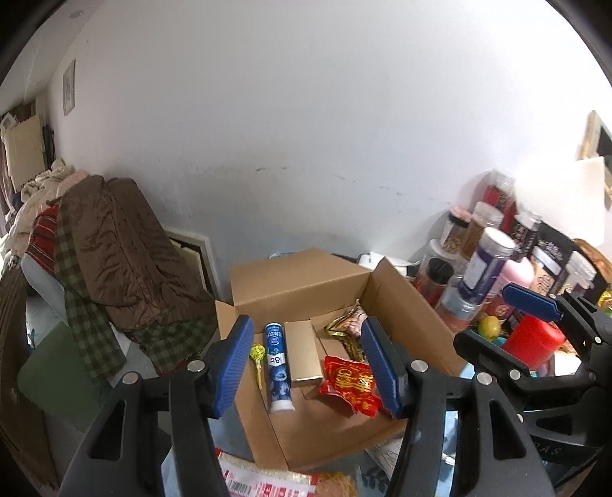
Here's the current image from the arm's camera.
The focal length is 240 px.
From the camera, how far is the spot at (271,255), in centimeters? 71.3
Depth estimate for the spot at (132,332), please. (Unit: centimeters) 52.5
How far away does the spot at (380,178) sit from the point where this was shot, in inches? 18.5
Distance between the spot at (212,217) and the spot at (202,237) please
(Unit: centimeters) 11.3
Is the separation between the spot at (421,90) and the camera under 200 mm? no
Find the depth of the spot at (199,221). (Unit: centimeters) 75.9
